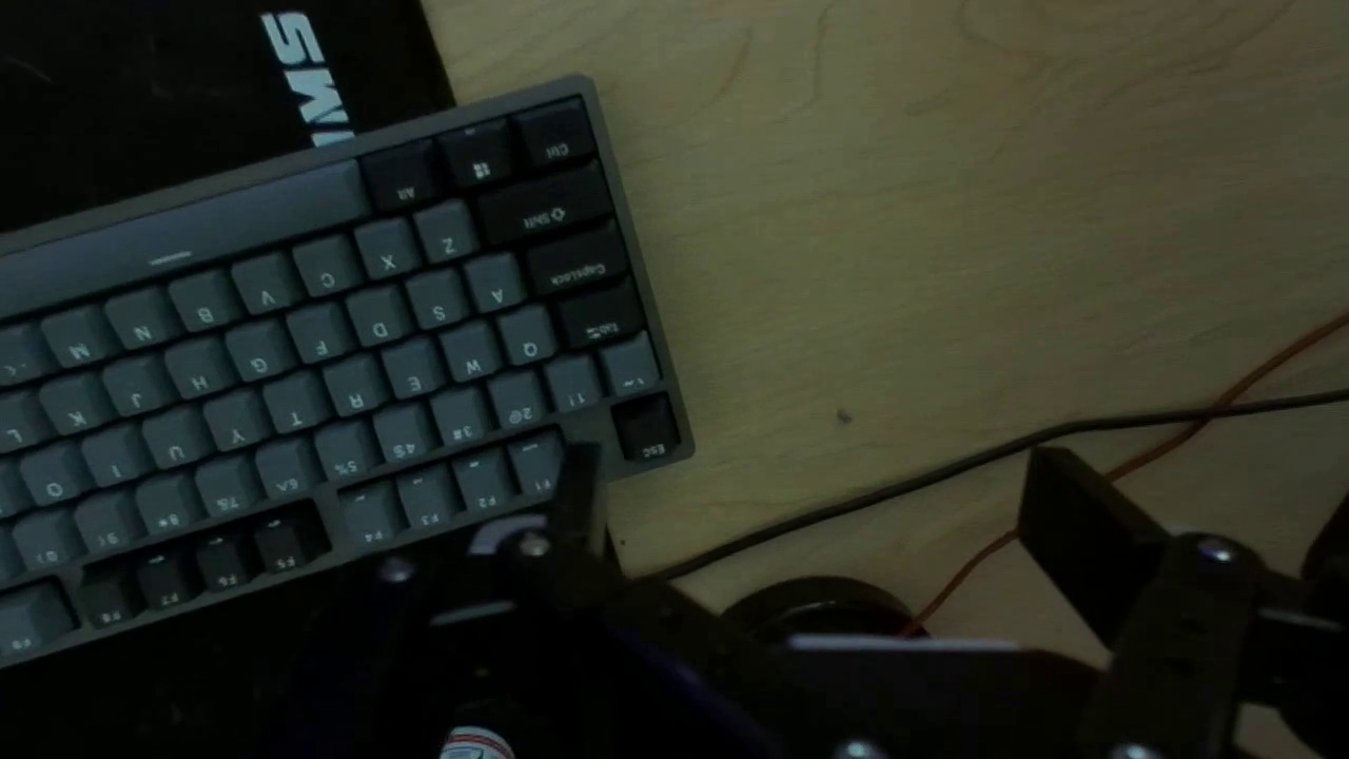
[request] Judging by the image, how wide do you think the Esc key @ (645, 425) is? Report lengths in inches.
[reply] 0.8 inches
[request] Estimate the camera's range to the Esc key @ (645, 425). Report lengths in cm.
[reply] 26.4 centimeters
